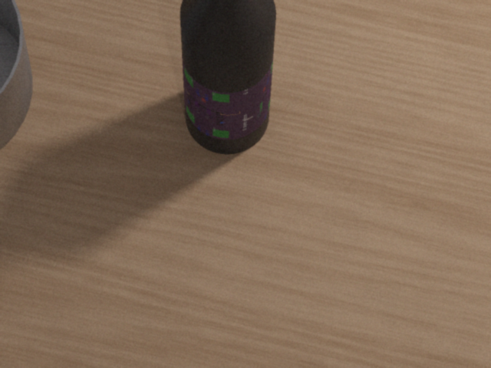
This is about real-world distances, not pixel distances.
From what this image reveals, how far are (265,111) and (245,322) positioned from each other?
0.212 meters

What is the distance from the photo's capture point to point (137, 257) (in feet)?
5.257

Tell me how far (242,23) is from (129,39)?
309 millimetres

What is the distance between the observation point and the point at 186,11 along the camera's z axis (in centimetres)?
143.1

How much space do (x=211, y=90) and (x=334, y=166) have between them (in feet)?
0.656

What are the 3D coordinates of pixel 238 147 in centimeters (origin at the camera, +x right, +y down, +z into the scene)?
(-0.7, -3.8, 163.1)

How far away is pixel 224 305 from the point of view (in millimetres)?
1586

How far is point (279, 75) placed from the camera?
1677 mm

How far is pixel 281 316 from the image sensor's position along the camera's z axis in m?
1.583

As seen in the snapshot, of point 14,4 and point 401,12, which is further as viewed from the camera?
point 401,12

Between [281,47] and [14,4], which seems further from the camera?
[281,47]

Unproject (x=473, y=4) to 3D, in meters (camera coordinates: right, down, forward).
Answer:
(0.246, -0.193, 1.711)

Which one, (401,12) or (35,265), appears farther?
(401,12)

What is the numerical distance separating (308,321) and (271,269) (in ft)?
0.215

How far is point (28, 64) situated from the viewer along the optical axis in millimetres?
1626

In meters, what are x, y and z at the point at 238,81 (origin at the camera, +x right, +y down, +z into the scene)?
(-0.007, -0.096, 1.478)

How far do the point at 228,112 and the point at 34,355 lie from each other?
0.307 meters

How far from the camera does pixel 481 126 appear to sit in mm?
1660

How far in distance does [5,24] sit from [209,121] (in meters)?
0.262

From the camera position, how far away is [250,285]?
159.4 cm

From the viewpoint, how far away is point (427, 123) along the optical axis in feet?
5.447
